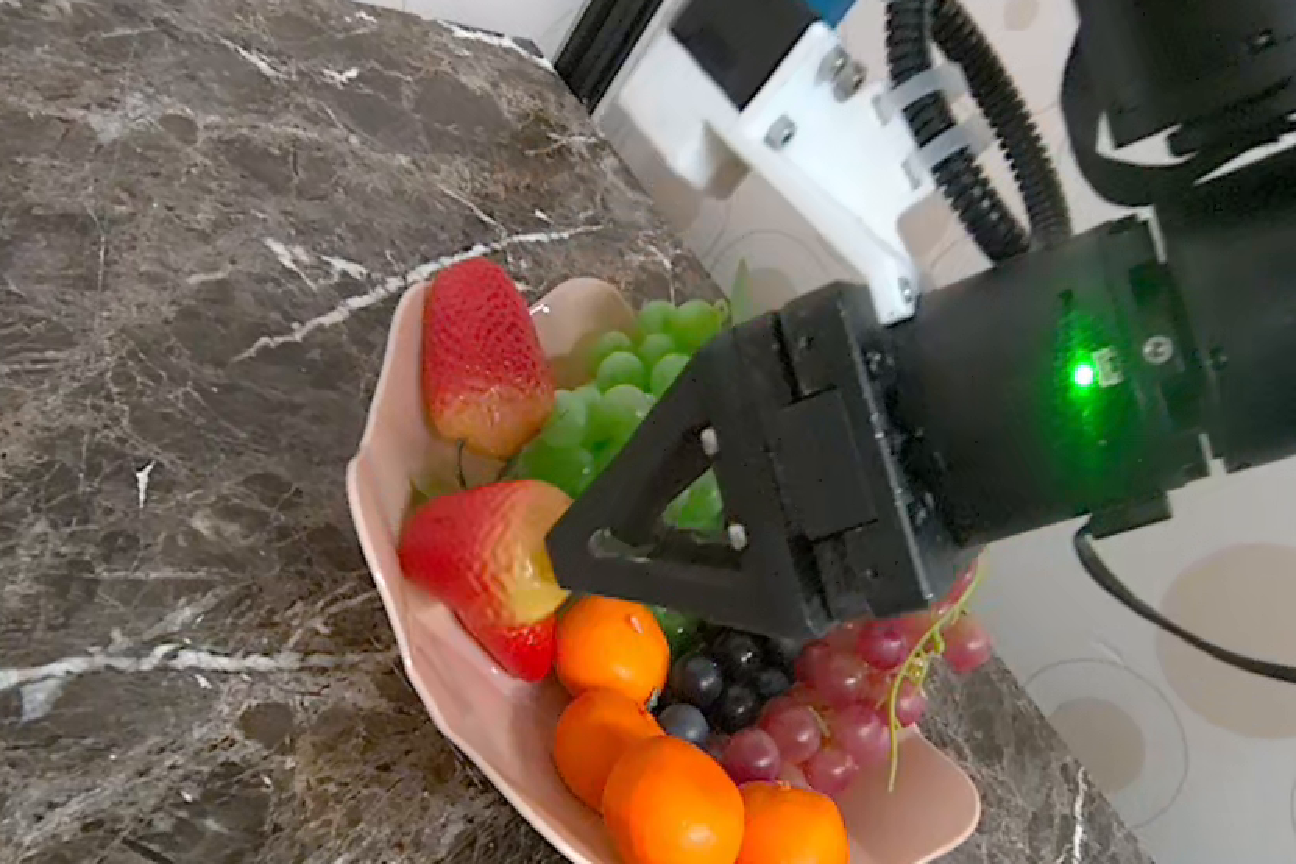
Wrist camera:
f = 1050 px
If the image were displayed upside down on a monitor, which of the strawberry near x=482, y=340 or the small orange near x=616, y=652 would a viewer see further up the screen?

the small orange

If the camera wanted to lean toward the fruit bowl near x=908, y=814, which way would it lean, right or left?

right

